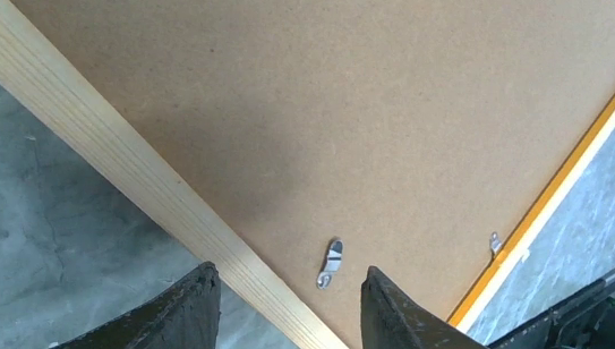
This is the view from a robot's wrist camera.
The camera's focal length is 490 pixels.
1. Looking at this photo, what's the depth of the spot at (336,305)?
221 mm
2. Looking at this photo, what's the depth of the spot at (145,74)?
138 mm
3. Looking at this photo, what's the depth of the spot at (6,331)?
142 mm
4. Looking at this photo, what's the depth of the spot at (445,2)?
207 mm
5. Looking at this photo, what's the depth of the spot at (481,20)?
226 mm
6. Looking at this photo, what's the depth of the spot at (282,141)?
174 mm
